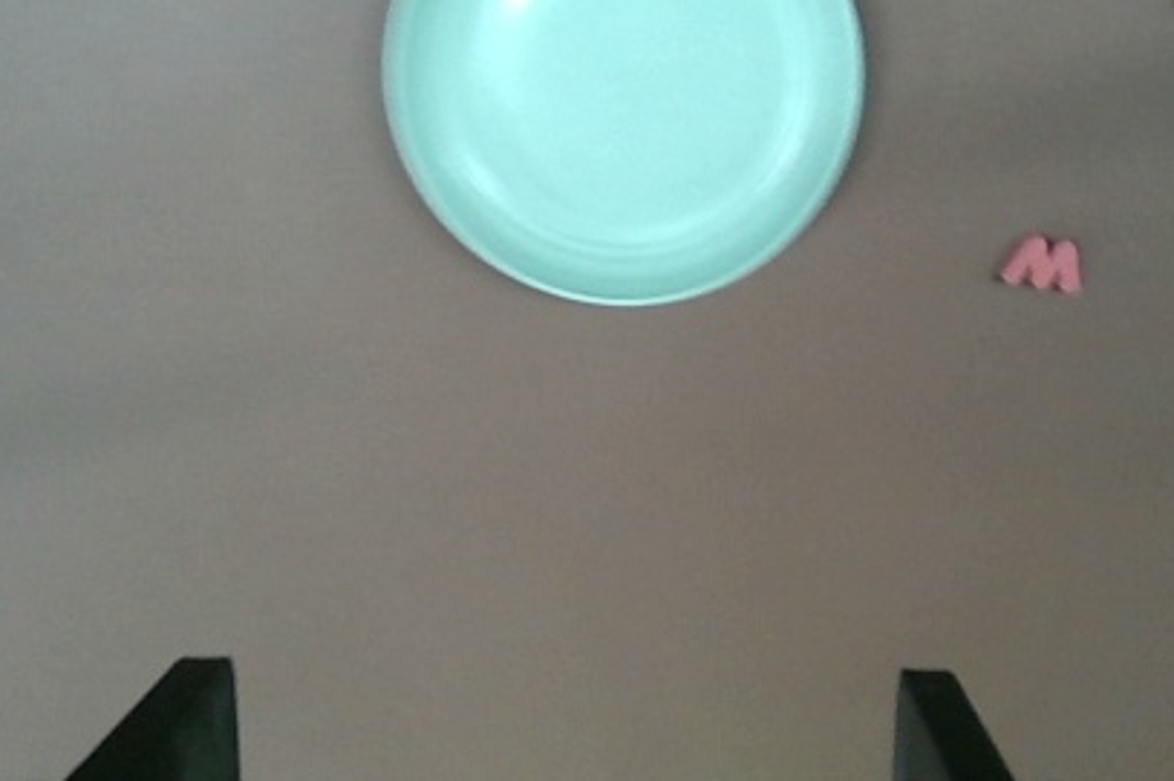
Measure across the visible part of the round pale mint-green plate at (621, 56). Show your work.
Physical span ≈ 20.0 cm
Edge pixels: (385, 69), (861, 69)
Span in pixels = 861 - 385 = 476 px
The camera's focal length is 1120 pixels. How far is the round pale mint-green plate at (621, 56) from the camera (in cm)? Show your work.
Distance = focal length · physical span / span in pixels = 1120 · 20.0 / 476 = 47.1 cm
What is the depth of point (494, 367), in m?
0.547
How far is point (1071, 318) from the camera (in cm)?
53.3
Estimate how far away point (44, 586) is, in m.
0.596
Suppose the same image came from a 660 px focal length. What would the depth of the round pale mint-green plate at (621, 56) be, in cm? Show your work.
Distance = focal length · physical span / span in pixels = 660 · 20.0 / 476 = 27.7 cm
